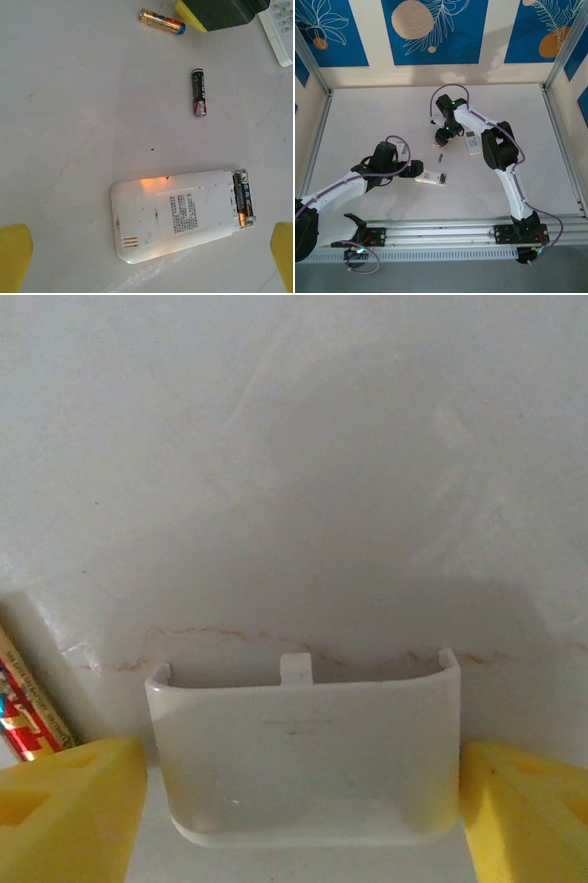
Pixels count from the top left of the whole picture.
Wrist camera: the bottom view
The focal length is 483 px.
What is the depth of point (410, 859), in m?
0.10
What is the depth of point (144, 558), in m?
0.08
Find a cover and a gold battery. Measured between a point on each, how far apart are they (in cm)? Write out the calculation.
Cover: at (306, 754), depth: about 7.6 cm
Gold battery: at (2, 681), depth: about 8.7 cm
Offset across the image: about 5.6 cm
Depth offset = 8.7 - 7.6 = 1.1 cm
Distance = sqrt(offset across the image^2 + depth offset^2) = sqrt(5.6^2 + 1.1^2) = 5.7 cm
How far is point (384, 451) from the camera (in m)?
0.08
